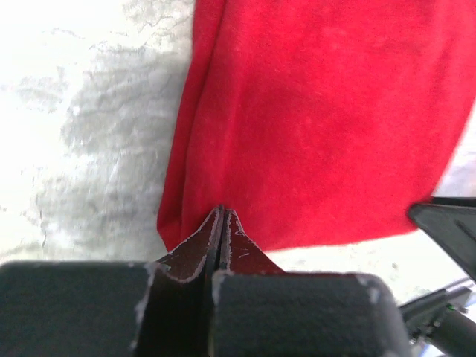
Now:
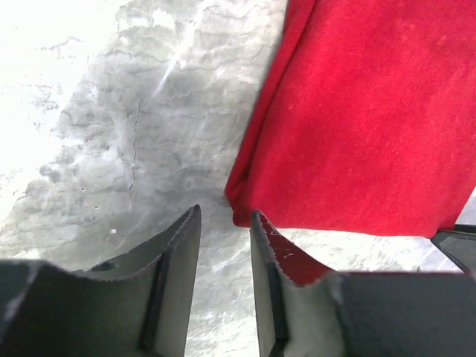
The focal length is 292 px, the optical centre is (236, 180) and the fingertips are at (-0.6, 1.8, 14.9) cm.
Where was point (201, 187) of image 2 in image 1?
[128, 229]
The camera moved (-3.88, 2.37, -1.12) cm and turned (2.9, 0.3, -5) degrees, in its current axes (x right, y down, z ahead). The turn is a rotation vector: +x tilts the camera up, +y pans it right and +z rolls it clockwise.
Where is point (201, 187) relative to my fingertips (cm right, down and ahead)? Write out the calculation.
In image 1: (128, 229)
Lens distortion: small
Without the rotation = (128, 229) rotated by (-2.9, -0.3, 5) degrees = (121, 235)
Parallax in x = 121 - 201 = -80 px
Pixels from centre = 121 - 236 = -115 px
Depth = (focal length * move right - pixels from centre * move ahead) / parallax = (292 * (-3.88) - (-115) * (-1.12)) / (-80) = (-1132.96 - 128.8) / (-80) = -1261.76 / (-80) = 15.8 cm
Right of the camera = (x - centre x) * depth / focal length = (201 - 236) * 15.8 / 292 = -1.9 cm
Down from the camera = (y - centre y) * depth / focal length = (187 - 180) * 15.8 / 292 = 0.4 cm
From the fingertips = (right, down, depth) - fingertips = (-1.9, 0.4, 15.8) - (-0.6, 1.8, 14.9) = (-1.3, -1.4, 0.9) cm
Would the fingertips close on that exact spot? no
